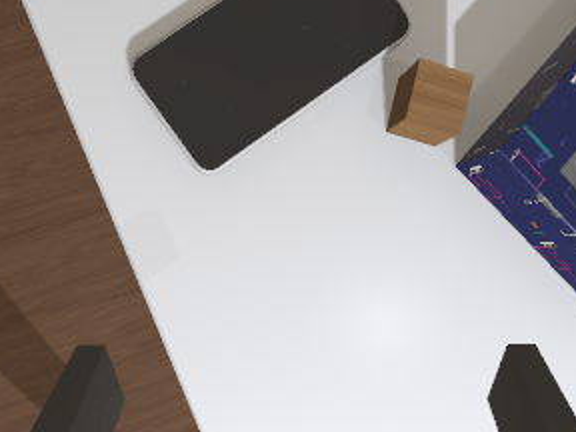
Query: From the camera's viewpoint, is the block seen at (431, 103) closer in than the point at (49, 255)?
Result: Yep.
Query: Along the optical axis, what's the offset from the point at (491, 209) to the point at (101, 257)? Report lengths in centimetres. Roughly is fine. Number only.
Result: 76
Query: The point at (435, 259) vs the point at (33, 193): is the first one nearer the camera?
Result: Yep.
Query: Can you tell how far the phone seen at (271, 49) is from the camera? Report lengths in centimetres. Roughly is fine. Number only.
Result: 30
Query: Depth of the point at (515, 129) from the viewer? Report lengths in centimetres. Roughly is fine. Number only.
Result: 28
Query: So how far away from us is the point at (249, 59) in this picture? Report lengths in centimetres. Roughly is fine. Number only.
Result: 30
